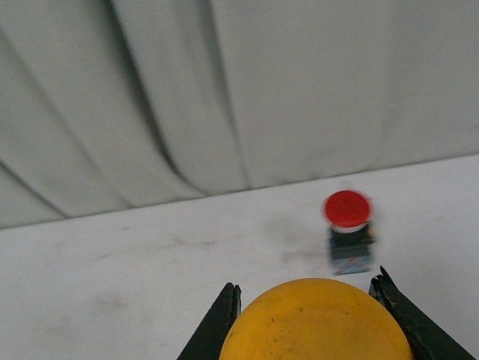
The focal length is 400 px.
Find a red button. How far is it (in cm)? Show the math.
Position in the image: (347, 208)
Opposite edges: (324, 208), (371, 208)
Size in pixels = 371 - 324 = 47 px
Physical size: about 3.6 cm
Depth = focal length * physical size / size in pixels = 400 * 3.6 / 47 = 30.6 cm
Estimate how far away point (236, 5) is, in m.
0.275
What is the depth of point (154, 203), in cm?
45.8
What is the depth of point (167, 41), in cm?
29.5
